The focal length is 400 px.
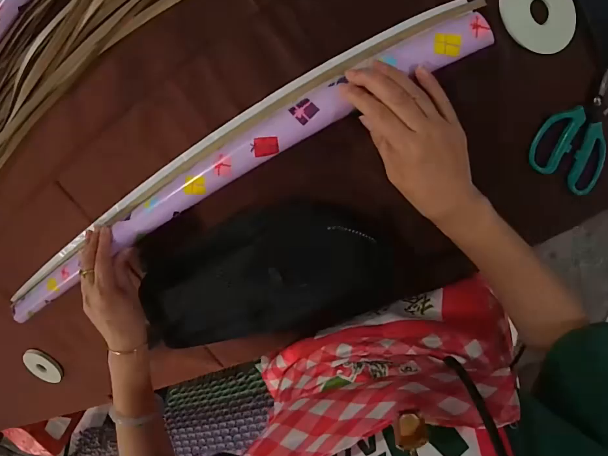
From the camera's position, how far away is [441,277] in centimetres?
44.1

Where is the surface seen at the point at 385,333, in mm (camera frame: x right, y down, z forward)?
(88, 109, 408)

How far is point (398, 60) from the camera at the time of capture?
0.309m

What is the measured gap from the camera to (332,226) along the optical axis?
0.385m

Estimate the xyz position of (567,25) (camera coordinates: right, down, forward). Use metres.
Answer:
(0.254, -0.197, 0.281)

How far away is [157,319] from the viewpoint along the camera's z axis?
0.424 metres

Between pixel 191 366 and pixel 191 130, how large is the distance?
350 millimetres

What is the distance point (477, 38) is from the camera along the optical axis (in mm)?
287

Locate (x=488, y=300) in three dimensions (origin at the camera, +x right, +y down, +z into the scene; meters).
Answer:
(0.223, 0.080, 0.436)

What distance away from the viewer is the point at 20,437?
1453 mm

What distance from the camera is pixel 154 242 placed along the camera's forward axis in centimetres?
42.1

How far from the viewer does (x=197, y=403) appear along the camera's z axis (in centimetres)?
109.1

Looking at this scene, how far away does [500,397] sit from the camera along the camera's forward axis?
0.226 m

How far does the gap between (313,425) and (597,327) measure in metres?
0.283
